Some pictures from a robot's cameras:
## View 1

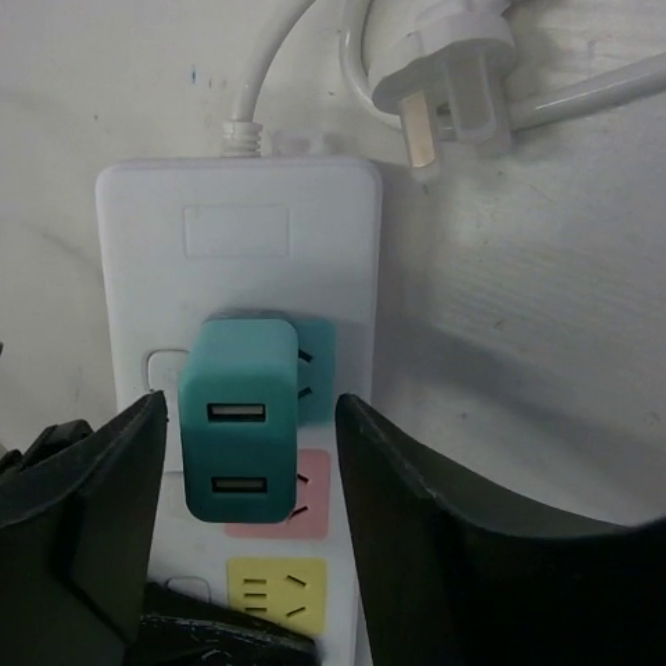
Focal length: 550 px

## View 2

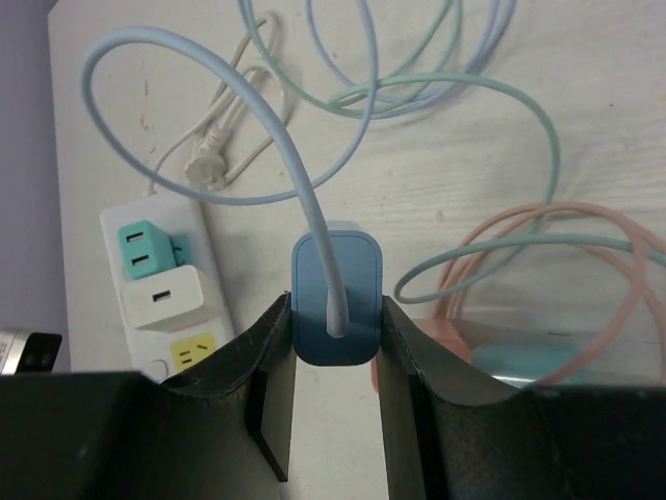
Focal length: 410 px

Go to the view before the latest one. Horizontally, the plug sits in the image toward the right.
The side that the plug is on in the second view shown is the left.
